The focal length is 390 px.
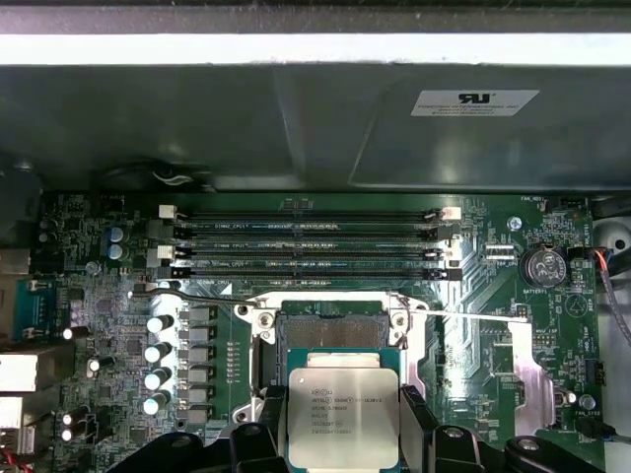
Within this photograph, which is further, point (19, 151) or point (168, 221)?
point (168, 221)

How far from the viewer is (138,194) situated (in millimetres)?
213

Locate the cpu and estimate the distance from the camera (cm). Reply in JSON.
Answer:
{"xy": [341, 419], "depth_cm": 14.8}

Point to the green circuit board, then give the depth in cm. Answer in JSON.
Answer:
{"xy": [492, 297], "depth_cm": 20.8}

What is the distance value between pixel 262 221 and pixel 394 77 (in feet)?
0.428

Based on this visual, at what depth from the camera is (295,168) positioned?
6.89 inches

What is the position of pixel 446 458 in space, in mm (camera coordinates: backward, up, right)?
(-96, -54, 32)

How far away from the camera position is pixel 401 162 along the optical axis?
0.165 meters

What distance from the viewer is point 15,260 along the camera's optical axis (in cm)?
18.5

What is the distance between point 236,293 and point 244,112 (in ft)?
0.380

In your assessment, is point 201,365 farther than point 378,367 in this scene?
Yes

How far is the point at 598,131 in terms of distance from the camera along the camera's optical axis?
0.125 metres

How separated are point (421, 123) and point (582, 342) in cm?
16.6

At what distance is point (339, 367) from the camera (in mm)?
152

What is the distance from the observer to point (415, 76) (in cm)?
9.1

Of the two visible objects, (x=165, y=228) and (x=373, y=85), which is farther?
(x=165, y=228)

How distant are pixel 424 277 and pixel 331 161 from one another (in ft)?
0.278

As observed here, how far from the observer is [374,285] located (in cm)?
20.7

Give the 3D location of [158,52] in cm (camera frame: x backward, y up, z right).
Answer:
(-6.4, 3.1, -2.6)
